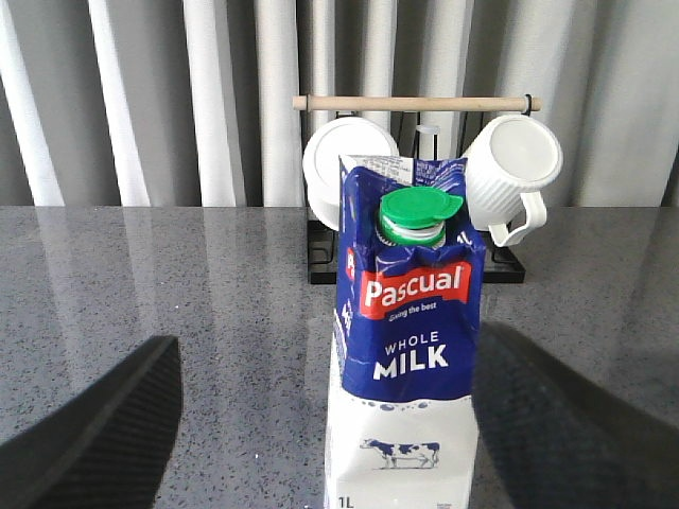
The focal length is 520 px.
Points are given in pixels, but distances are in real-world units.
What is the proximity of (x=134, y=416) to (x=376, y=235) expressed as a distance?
0.487ft

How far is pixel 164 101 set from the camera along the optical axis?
25.70 inches

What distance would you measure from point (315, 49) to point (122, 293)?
34.3cm

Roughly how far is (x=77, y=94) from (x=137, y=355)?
658mm

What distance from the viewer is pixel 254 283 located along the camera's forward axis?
529mm

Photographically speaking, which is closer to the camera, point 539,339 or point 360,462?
point 360,462

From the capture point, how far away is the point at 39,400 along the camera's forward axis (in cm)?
38.1

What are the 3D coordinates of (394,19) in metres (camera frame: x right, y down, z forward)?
(0.062, -0.244, 0.603)

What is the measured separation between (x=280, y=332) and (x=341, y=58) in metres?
0.35

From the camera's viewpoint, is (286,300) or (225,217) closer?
(286,300)

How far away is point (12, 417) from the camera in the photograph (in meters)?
0.37

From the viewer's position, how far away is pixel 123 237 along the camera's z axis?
0.62m

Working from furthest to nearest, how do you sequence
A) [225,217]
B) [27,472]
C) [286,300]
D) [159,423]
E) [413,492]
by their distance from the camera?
[225,217], [286,300], [413,492], [159,423], [27,472]

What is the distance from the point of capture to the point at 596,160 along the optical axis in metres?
0.71

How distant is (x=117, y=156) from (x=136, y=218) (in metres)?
0.09

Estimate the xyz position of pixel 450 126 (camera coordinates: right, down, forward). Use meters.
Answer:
(0.132, -0.125, 0.626)

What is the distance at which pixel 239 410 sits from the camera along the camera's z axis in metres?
0.37

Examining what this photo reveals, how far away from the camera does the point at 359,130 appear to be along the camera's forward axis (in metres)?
0.46

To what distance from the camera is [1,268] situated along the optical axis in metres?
0.55

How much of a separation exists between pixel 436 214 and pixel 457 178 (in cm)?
3.0

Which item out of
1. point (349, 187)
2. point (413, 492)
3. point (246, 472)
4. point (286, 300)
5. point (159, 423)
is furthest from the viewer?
point (286, 300)

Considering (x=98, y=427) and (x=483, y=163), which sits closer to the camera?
(x=98, y=427)

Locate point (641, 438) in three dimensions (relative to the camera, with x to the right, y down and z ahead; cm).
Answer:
(4.0, 2.7, 6.9)
